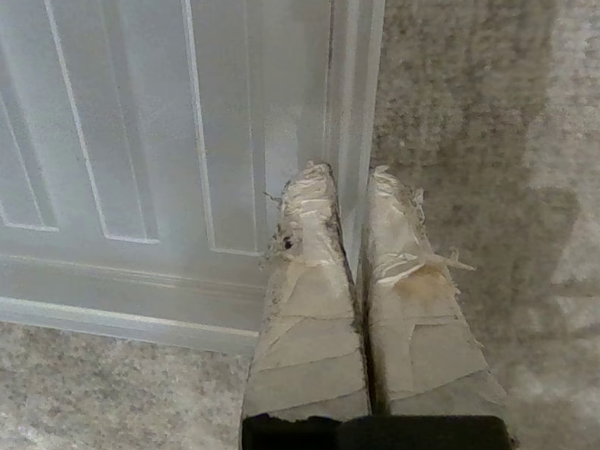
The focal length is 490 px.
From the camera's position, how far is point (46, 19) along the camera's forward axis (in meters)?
0.15

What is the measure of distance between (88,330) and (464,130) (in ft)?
0.59

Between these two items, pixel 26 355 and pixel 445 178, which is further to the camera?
pixel 26 355

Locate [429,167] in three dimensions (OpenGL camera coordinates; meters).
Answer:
(0.044, 0.019, -0.165)

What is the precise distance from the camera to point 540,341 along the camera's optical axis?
0.21 metres

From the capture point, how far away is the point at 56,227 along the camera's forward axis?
20.2cm

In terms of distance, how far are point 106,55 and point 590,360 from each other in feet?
0.76

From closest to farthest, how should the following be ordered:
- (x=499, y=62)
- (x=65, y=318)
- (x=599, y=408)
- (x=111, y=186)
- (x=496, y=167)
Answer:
(x=499, y=62) → (x=496, y=167) → (x=111, y=186) → (x=65, y=318) → (x=599, y=408)

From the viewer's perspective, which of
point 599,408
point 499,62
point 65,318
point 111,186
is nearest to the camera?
point 499,62

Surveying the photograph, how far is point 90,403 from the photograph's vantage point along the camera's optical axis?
259 mm

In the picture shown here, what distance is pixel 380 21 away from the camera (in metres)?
0.14

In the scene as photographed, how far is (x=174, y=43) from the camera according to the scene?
15.4 centimetres

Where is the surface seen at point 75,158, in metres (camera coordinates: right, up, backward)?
(-0.084, 0.025, -0.182)

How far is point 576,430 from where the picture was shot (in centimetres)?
24.7

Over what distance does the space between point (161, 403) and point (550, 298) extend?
192 mm

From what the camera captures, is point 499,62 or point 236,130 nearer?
point 499,62

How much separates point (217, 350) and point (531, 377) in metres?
0.14

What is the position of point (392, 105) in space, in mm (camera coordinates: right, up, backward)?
(29, 38, -153)

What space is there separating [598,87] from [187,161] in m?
0.14

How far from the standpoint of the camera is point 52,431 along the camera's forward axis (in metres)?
0.28

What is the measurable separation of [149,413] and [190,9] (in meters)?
0.21

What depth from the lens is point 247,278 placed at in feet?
0.67

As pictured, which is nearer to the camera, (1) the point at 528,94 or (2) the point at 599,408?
(1) the point at 528,94
